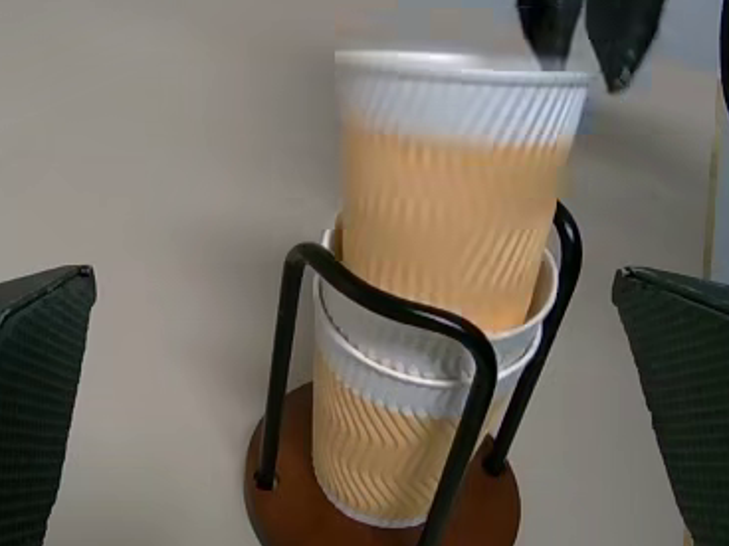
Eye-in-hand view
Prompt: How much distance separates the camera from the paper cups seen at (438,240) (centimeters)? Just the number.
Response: 21.6

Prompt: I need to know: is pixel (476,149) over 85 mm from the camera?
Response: Yes.

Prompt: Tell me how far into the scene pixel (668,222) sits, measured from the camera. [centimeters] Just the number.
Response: 50.6

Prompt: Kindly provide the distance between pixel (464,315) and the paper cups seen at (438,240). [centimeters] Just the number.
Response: 2.7

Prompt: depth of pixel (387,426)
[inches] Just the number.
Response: 9.8

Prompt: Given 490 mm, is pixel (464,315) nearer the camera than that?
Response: Yes.

